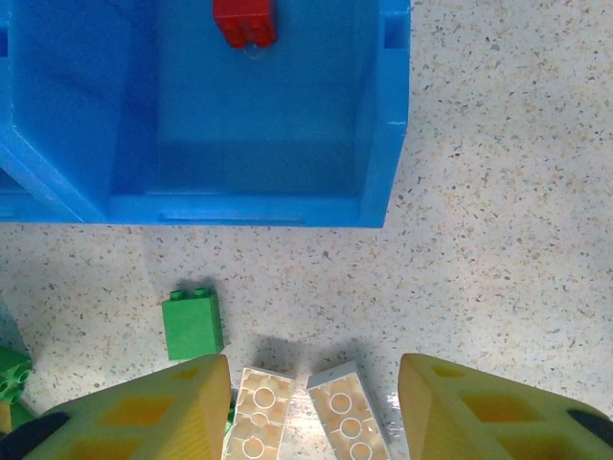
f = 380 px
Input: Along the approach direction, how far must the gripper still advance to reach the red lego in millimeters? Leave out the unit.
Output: 170
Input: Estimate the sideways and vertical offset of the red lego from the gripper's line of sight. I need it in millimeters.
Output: left 37, then up 87
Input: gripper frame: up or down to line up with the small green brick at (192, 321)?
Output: down
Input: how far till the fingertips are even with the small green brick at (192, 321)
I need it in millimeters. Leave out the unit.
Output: 116
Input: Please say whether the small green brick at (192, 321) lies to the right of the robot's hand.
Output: no
